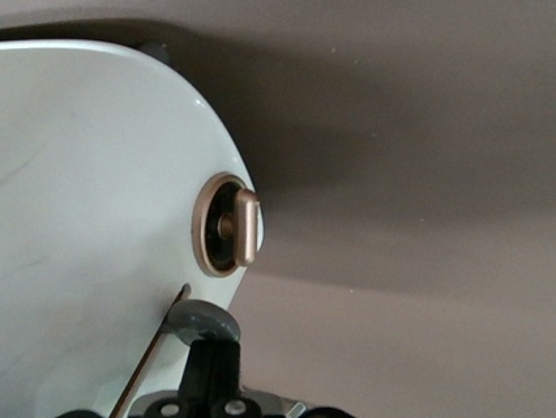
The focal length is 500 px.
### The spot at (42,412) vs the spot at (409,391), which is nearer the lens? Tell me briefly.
The spot at (42,412), it seems.

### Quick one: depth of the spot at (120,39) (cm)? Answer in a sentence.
It's 19.7 centimetres away.

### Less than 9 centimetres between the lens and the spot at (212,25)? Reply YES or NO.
NO

